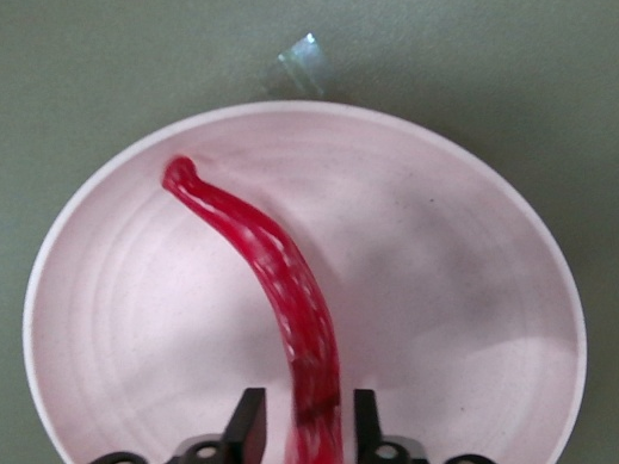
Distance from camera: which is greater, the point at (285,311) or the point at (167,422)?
The point at (167,422)
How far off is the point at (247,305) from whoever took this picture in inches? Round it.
7 inches
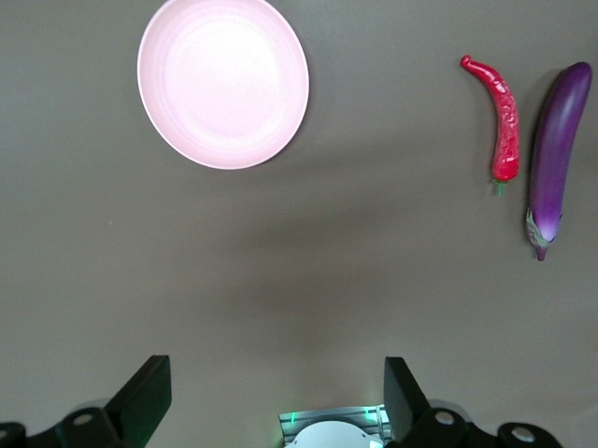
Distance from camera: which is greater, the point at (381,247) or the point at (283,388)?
The point at (283,388)
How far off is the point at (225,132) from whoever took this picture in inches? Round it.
18 inches
